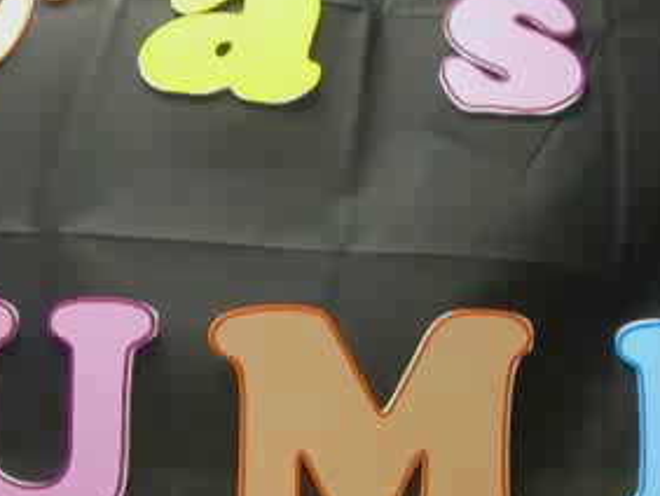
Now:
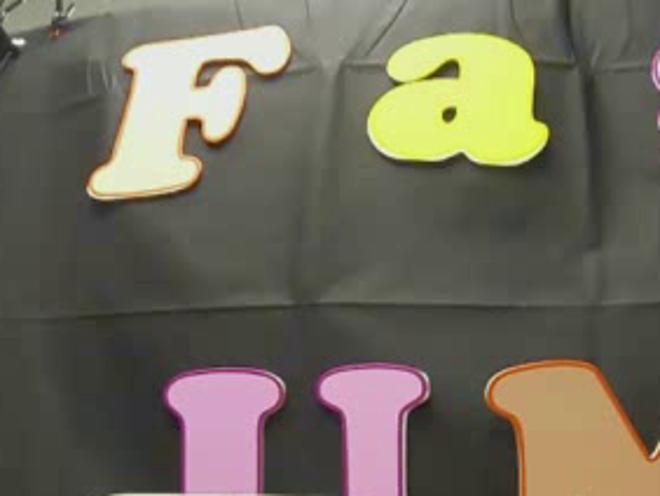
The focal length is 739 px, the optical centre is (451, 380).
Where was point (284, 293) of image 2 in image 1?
[28, 220]
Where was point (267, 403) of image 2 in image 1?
[1, 333]
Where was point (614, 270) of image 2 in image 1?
[365, 216]
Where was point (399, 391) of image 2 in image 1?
[127, 327]
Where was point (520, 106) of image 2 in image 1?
[298, 45]
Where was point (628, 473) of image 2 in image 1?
[356, 427]
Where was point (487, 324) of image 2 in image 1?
[227, 263]
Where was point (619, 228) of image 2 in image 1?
[378, 174]
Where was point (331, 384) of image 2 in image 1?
[62, 317]
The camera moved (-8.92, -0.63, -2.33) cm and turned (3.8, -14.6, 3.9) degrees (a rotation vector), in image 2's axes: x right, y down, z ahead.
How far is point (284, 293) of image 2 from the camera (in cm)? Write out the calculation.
Match in image 1: (28, 220)
Lens distortion: too large to triangulate
Estimated depth ≈ 82.7 cm
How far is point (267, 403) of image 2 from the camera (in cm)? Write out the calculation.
Match in image 1: (1, 333)
Lens distortion: too large to triangulate
Estimated depth ≈ 79.6 cm
